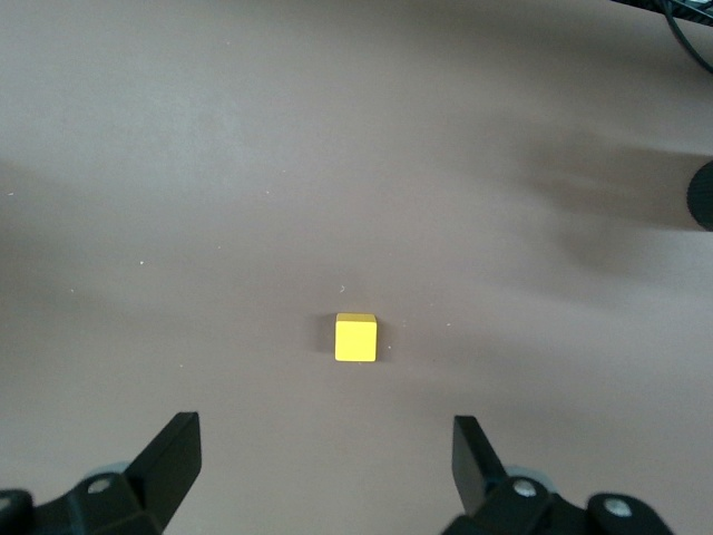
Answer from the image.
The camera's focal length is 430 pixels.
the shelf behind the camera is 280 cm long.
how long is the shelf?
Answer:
280 cm
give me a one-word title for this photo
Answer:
reach
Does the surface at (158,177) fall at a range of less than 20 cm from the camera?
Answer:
no
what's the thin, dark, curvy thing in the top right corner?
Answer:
it looks like a black cable.
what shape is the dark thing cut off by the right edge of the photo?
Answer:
rounded, like part of a circle
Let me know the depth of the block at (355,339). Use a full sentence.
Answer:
The block at (355,339) is at a depth of 52.9 cm.
